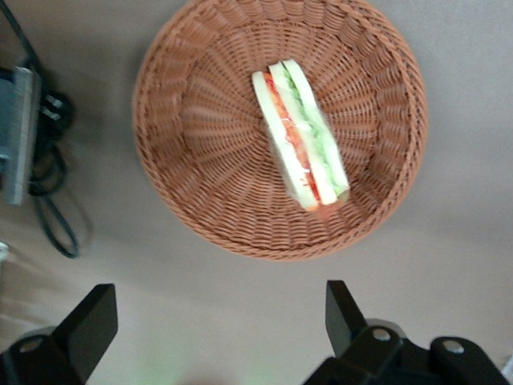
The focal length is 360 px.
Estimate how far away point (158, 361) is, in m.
0.567
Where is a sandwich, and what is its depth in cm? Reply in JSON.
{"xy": [300, 146], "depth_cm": 31.0}
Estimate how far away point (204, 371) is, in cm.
56.5
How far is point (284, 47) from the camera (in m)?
0.364
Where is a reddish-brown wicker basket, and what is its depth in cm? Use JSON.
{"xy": [202, 126], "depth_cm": 40.5}
